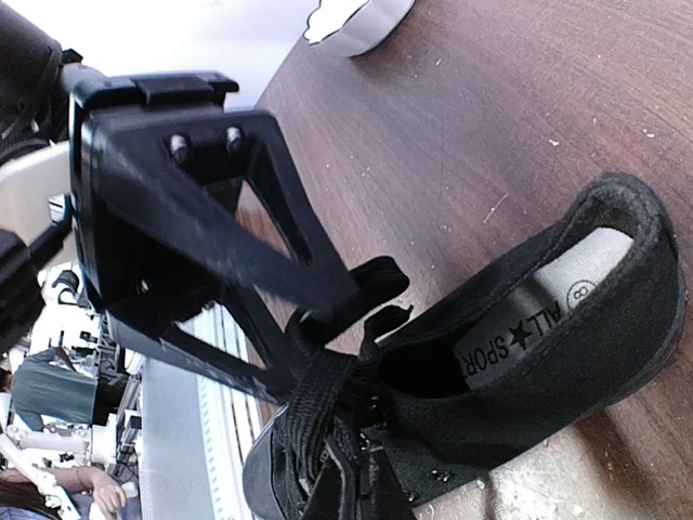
Q1. How far is pixel (131, 33) from where the picture was taken?
A1. Somewhere near 46.1 centimeters.

Q2. camera distance: pixel (323, 489) less than pixel (365, 16)? True or false?
A2. true

Q3. Is pixel (81, 23) or is pixel (453, 248) the farther one from the camera?
A3. I think pixel (81, 23).

Q4. Say the depth of pixel (218, 113).
A4. Estimated at 10.3 centimeters.

